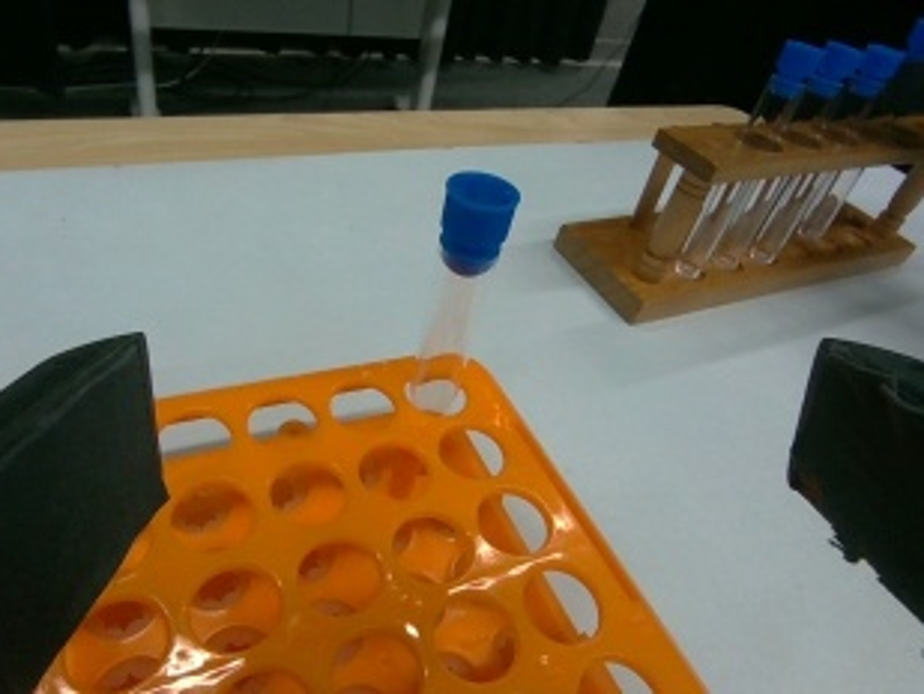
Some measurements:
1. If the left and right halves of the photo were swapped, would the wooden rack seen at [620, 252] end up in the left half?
yes
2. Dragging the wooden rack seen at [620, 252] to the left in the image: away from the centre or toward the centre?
toward the centre
